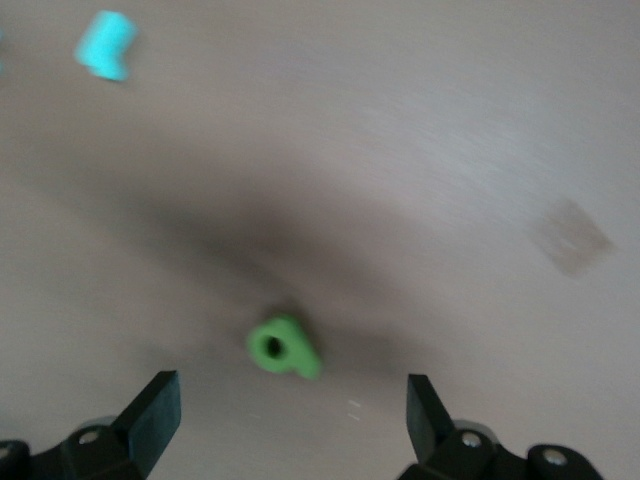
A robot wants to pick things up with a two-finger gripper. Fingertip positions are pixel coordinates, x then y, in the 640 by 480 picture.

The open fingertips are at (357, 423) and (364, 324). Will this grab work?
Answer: No

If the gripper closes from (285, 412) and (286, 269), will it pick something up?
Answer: Yes

